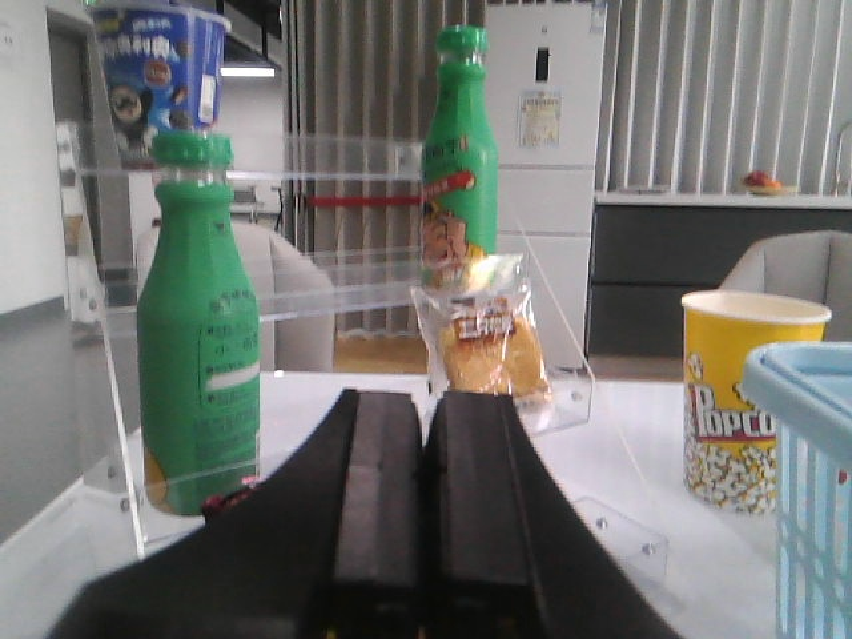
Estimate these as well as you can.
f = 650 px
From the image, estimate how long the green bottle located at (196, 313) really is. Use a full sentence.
End to end, the green bottle located at (196, 313) spans about 0.202 m.

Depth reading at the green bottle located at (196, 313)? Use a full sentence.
The distance between the lens and the green bottle located at (196, 313) is 0.349 m.

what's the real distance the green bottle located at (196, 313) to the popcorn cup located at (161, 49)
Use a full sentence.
Measured point to point, the green bottle located at (196, 313) and the popcorn cup located at (161, 49) are 0.209 m apart.

